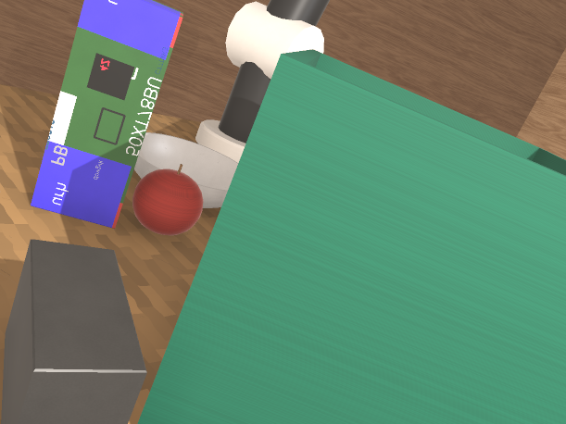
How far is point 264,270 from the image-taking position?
25.5 cm

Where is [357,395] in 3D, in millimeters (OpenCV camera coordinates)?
(39, 96, 272)

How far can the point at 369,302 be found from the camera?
0.255 meters

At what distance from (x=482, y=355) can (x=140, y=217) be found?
1.136 ft

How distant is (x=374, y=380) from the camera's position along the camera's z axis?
0.268 metres

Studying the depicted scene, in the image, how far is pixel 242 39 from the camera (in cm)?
82.2

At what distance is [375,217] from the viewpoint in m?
0.241

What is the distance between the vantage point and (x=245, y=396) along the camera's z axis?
278mm

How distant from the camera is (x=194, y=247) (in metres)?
0.528

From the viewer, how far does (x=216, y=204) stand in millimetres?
597

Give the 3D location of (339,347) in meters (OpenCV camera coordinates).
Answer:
(0.029, 0.069, 0.264)

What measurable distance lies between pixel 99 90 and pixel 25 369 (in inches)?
10.99

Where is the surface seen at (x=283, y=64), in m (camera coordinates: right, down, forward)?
(0.000, -0.064, 0.224)

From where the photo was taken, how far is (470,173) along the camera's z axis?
23.1 centimetres

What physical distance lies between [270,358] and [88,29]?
0.313 meters
